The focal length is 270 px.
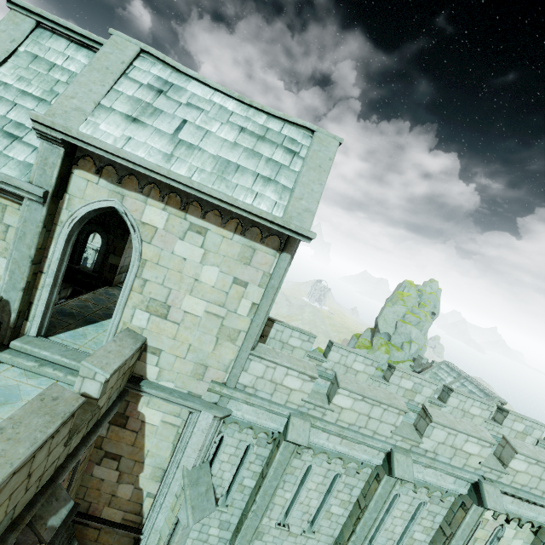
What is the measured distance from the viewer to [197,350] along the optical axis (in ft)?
25.5

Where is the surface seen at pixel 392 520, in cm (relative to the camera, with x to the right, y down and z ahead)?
(412, 848, 931)

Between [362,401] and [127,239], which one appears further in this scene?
[127,239]

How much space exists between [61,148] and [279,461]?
10098 mm

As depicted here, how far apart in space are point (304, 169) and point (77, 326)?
8644mm

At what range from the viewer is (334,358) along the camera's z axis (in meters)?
11.7

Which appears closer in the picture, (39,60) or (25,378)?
(25,378)

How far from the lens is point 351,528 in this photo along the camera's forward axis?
882 cm

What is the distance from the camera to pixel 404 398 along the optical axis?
12148 mm

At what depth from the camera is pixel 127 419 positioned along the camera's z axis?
802cm

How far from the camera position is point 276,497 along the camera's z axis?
894cm

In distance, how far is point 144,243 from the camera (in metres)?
7.26

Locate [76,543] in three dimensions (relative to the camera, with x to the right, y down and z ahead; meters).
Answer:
(-5.97, 8.25, 8.29)

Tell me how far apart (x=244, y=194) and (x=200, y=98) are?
3038 mm

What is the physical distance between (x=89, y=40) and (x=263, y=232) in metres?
7.58

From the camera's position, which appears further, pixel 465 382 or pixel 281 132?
pixel 465 382

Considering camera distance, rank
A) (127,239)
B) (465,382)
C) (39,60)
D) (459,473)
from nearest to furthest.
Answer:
(39,60) < (459,473) < (127,239) < (465,382)

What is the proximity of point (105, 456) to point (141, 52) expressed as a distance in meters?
11.5

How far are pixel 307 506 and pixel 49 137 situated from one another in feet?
42.0

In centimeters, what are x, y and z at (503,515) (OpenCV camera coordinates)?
(808, 850, 952)

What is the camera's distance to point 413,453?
8531 millimetres

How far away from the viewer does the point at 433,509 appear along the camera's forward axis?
9.30 metres

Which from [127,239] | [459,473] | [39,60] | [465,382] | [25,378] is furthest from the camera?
[465,382]
